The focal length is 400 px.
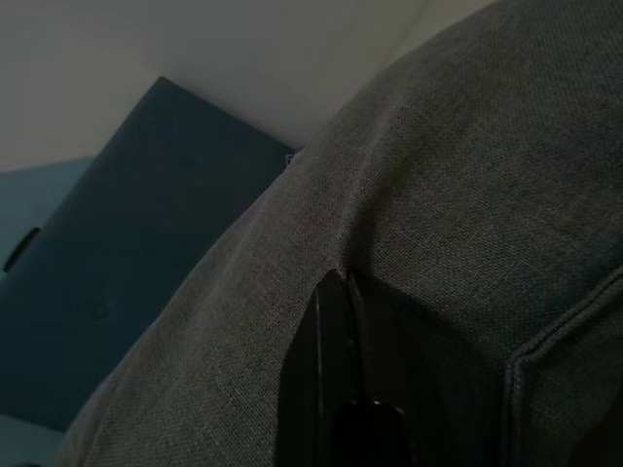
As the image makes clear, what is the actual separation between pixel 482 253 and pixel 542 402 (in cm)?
3.3

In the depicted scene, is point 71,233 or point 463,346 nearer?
point 463,346

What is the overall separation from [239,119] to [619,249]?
0.993m

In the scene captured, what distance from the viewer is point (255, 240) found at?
13.8cm

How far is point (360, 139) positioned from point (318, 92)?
797mm

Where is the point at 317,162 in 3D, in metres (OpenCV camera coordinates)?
(0.002, -0.023, 0.138)

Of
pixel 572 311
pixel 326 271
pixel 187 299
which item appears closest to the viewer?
pixel 572 311

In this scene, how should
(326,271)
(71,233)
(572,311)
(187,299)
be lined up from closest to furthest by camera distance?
(572,311) < (326,271) < (187,299) < (71,233)

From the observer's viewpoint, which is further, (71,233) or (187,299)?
(71,233)

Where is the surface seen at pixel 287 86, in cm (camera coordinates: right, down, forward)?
(-5.4, -32.2, 88.3)

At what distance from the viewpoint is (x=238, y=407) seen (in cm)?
10.3

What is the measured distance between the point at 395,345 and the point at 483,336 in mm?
27

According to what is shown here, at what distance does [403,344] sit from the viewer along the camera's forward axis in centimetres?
7.4

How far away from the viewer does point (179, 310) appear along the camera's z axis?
0.156 meters

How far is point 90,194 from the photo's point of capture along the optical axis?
33.36 inches

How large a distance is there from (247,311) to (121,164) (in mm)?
890

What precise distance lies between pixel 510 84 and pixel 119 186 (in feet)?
2.978

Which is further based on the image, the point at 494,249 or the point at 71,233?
the point at 71,233

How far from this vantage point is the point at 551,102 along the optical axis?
94 millimetres

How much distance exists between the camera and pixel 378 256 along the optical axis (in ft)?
0.348

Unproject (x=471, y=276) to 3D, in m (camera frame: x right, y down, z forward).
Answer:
(0.037, 0.011, 0.092)

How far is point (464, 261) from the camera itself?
0.309 ft

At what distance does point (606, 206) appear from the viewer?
0.270 ft
